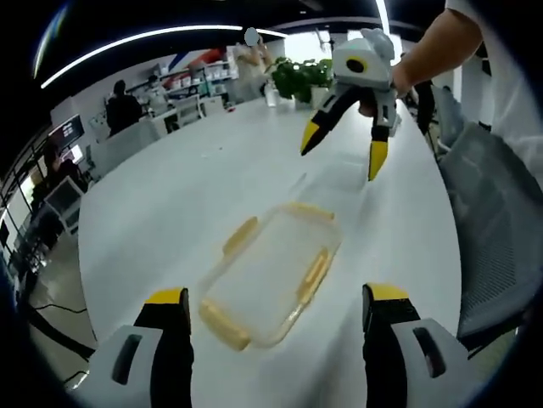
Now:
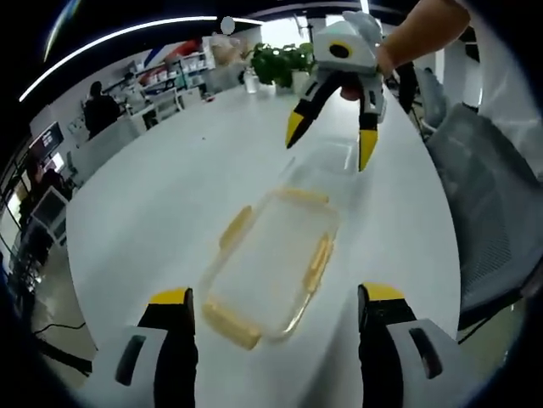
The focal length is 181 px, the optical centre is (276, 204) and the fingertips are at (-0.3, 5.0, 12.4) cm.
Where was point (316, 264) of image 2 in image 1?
[310, 277]
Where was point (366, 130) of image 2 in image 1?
[377, 141]
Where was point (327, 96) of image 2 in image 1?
[343, 110]
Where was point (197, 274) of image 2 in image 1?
[198, 275]
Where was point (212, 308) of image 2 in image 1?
[208, 309]
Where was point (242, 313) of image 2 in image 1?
[236, 317]
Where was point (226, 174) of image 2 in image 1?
[239, 185]
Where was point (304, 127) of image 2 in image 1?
[319, 137]
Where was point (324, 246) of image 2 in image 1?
[321, 261]
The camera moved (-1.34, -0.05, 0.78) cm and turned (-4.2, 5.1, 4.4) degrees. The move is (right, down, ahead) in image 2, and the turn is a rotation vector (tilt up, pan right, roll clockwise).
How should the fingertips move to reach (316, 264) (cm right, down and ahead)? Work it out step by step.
Match in image 1: (310, 277)
Lens distortion: small
Without the rotation = (310, 277) rotated by (4.2, -5.1, -4.4) degrees = (298, 259)
Parallax in x = 298 - 316 = -18 px
Pixels from centre = 298 - 276 = 22 px
Depth = (focal length * move right - pixels from centre * move ahead) / parallax = (181 * (-1.34) - 22 * 0.78) / (-18) = (-242.54 - 17.16) / (-18) = -259.7 / (-18) = 14.4 cm
Right of the camera: about 3.3 cm
Down from the camera: about 5.1 cm
Offset = (right, down, depth) - fingertips = (3.3, 5.1, 14.4) - (-0.3, 5.0, 12.4) = (3.6, 0.1, 2.0) cm
If I closed now, would that point be between the fingertips? no
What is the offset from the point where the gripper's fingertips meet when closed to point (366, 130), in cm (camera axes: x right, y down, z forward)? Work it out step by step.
Match in image 1: (377, 141)
Lens distortion: too large to triangulate
Depth by eye: about 17.3 cm
Right of the camera: about 10.2 cm
Down from the camera: about -8.3 cm
Offset = (right, down, depth) - fingertips = (10.2, -8.3, 17.3) - (-0.3, 5.0, 12.4) = (10.5, -13.3, 4.9) cm
If I closed now, would that point be between the fingertips? no
